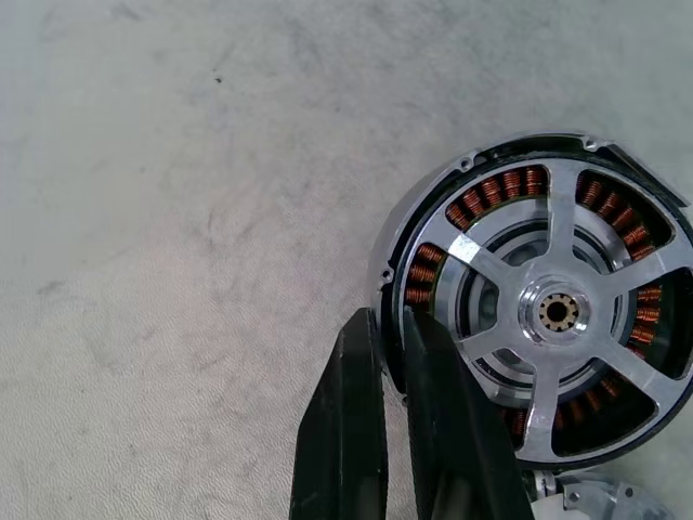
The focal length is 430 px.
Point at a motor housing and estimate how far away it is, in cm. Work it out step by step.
Location: (541, 314)
Edges: (530, 134), (530, 465)
Size in the image = 465 - 134 = 331 px
Physical size ~ 7.3 cm
Distance = focal length * physical size / size in the image = 430 * 7.3 / 331 = 9.5 cm
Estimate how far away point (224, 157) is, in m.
0.132
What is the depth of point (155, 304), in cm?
12.2
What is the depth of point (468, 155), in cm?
9.6
